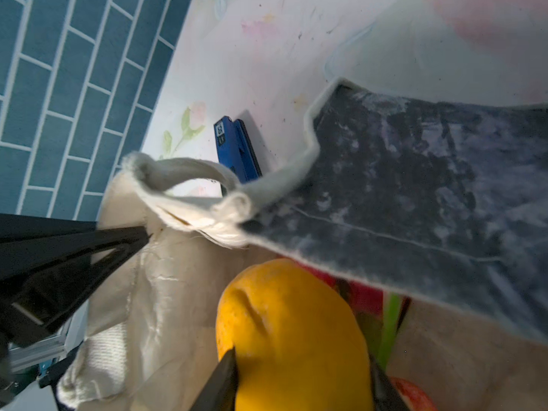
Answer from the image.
Question: Length of the straight line joining the yellow-orange mango at (279,312) and the point at (358,118)?
Answer: 11.9 cm

Question: Length of the straight line joining the point at (101,10) and the point at (158,405)?
Answer: 53.5 cm

Question: Length of the straight line joining the point at (131,254) and the point at (189,11)?
Answer: 45.8 cm

Question: Length of the straight line joining the point at (510,133) and the point at (272,400)?
Answer: 16.8 cm

